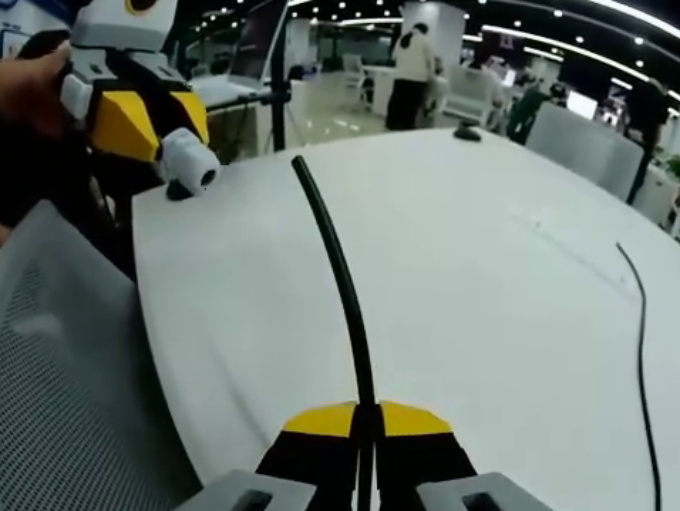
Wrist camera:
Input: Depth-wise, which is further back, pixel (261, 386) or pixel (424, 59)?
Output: pixel (424, 59)
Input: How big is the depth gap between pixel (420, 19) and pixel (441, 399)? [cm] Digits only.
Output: 418
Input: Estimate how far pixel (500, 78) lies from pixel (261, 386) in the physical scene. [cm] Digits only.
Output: 339
